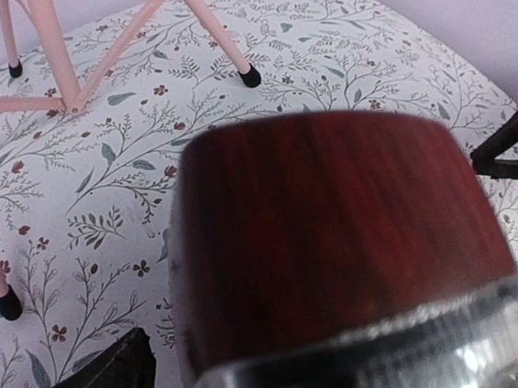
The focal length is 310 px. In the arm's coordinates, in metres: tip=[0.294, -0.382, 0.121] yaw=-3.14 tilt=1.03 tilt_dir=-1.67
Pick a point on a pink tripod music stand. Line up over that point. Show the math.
Pink tripod music stand: pixel (39, 12)
Spot straight below the gripper: (250, 360)
Offset right in the picture ≈ -0.174 m
Offset up in the picture ≈ 0.181 m
Picture right, in the arm's axes = (cos(yaw), sin(yaw)) = (cos(-3.14), sin(-3.14)) = (-1.000, -0.002)
Picture up, in the arm's axes = (-sin(yaw), cos(yaw)) = (0.002, -1.000)
Move = offset right × picture right + offset up × picture up = -0.174 × (-1.000, -0.002) + 0.181 × (0.002, -1.000) = (0.174, -0.181) m
Goal = tip + move = (0.294, -0.382) + (0.174, -0.181) = (0.468, -0.563) m
Distance to move = √(0.174² + (-0.181)²) = 0.251 m
Lined up before the move (within 0.02 m)? 0.251 ≥ 0.02, so no
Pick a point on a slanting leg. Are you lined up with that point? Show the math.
Slanting leg: pixel (249, 75)
Spot straight below the gripper: (250, 360)
Offset right in the picture ≈ -0.015 m
Offset up in the picture ≈ 0.262 m
Picture right, in the arm's axes = (cos(yaw), sin(yaw)) = (cos(-3.14), sin(-3.14)) = (-1.000, -0.002)
Picture up, in the arm's axes = (-sin(yaw), cos(yaw)) = (0.002, -1.000)
Move = offset right × picture right + offset up × picture up = -0.015 × (-1.000, -0.002) + 0.262 × (0.002, -1.000) = (0.016, -0.262) m
Goal = tip + move = (0.294, -0.382) + (0.016, -0.262) = (0.310, -0.644) m
Distance to move = √(0.016² + (-0.262)²) = 0.262 m
Lined up (within 0.02 m)? 0.262 ≥ 0.02, so no
